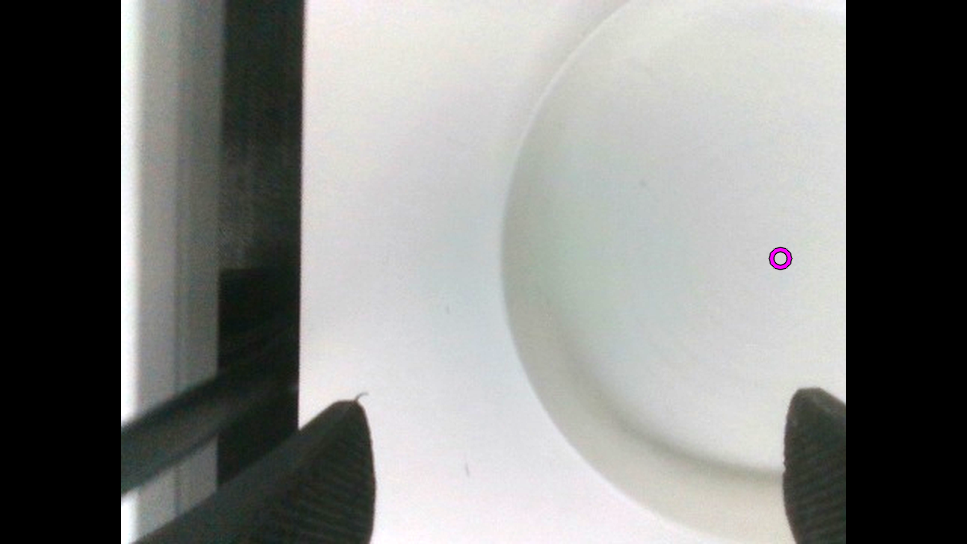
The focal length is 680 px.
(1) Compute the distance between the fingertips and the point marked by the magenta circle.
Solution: Around 13.0 centimeters, I'd say.
